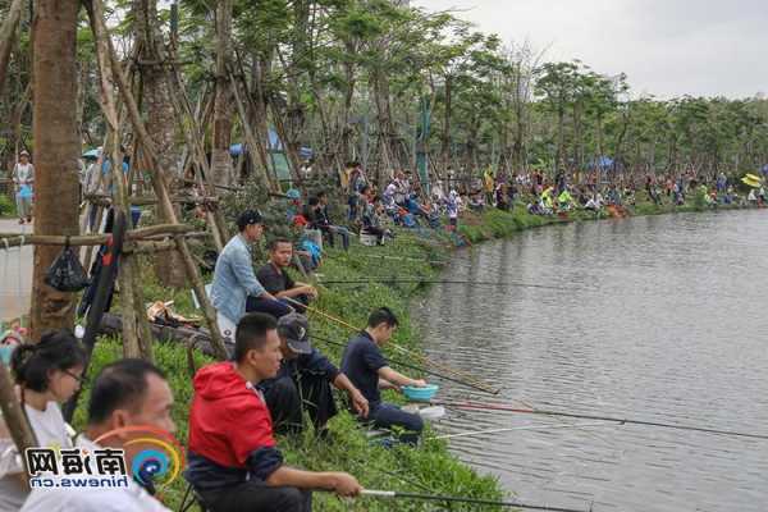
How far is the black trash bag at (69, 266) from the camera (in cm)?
562.9
